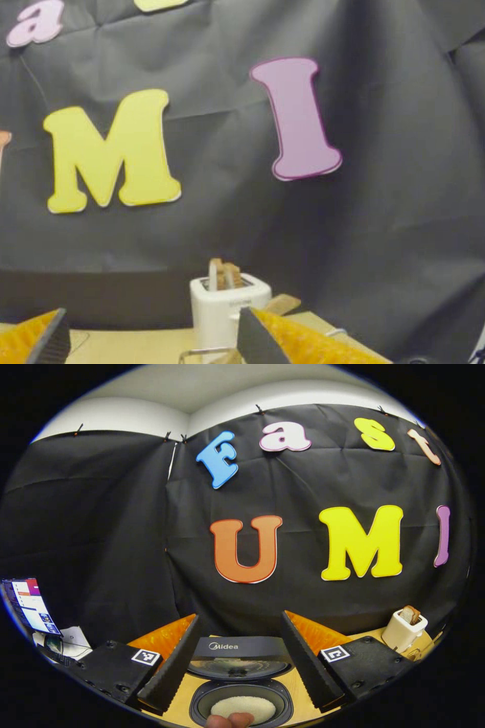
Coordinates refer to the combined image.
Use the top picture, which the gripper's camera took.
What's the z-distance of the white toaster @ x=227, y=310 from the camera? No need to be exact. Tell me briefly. Around 49 cm.
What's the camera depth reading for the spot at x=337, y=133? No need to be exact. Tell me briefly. Somewhere near 77 cm.
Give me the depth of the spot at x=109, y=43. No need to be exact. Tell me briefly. About 88 cm.
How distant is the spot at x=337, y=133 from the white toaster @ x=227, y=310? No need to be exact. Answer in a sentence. It's about 50 cm.
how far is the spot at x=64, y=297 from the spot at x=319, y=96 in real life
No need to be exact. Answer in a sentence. I get 83 cm.
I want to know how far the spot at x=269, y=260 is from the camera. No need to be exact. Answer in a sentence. I'd estimate 75 cm.
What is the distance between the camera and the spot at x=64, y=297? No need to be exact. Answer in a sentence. It's roughly 73 cm from the lens.
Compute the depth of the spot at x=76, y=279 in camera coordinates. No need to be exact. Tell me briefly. Looks like 73 cm.
